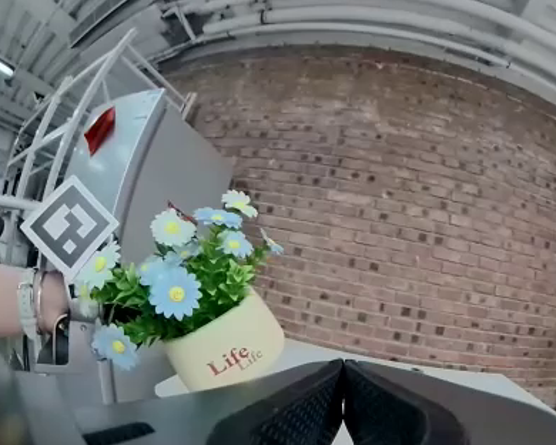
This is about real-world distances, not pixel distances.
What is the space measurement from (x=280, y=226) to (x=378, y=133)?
0.69 meters

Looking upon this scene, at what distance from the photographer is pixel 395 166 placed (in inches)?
36.70

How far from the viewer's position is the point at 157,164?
72.0 cm

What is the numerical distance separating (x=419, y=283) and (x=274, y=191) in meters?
0.83

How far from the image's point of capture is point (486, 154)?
77.0 centimetres

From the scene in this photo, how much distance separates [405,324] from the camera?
29.61 inches

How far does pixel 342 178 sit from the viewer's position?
101.1cm

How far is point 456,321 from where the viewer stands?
66.2cm

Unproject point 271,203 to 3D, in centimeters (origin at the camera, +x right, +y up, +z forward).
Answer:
(-3.3, 9.6, 111.5)

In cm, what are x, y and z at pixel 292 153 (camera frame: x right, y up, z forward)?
(6.8, 36.1, 113.9)

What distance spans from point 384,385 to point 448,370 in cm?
104.9

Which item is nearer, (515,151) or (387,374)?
(387,374)

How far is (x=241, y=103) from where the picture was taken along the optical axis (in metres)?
1.36

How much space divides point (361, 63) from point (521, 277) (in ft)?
4.98

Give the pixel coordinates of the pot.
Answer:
[225, 343]

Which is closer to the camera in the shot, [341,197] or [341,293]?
[341,293]

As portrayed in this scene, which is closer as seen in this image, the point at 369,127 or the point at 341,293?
the point at 341,293

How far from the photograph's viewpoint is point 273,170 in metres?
1.16
